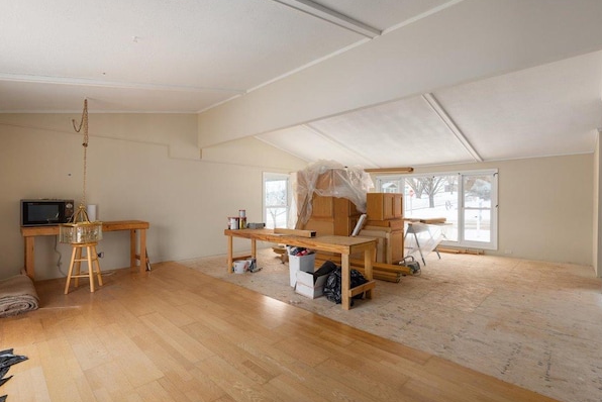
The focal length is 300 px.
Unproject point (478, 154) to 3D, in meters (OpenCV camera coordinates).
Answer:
(3.46, -0.92, 5.92)

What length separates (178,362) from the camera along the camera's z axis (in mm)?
2081

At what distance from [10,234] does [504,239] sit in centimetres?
819

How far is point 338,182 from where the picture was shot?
189 inches

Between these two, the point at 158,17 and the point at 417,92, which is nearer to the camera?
the point at 158,17

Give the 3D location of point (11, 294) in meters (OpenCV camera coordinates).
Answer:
(-2.93, 0.95, 3.04)

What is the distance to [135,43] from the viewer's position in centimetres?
250

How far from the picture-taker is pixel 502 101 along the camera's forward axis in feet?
12.7

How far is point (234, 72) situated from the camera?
11.3 feet

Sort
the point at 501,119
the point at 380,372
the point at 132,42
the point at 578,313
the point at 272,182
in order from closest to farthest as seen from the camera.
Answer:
the point at 380,372 → the point at 132,42 → the point at 578,313 → the point at 501,119 → the point at 272,182

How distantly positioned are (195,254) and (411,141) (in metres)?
4.64

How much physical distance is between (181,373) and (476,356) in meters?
2.06

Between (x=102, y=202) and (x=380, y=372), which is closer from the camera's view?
(x=380, y=372)

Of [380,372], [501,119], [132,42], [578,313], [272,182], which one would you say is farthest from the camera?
[272,182]

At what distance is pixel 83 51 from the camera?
2510 mm

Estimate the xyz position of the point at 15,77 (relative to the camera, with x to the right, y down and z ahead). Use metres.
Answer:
(-2.63, -1.14, 2.77)

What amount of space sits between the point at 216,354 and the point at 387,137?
15.8 ft

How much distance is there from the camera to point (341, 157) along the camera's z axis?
7.20 m

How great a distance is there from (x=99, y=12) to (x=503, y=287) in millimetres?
5017

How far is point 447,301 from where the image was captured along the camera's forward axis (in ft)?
11.1

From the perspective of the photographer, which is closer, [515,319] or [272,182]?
[515,319]

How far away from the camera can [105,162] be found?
15.6ft

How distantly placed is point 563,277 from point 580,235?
4.79 ft
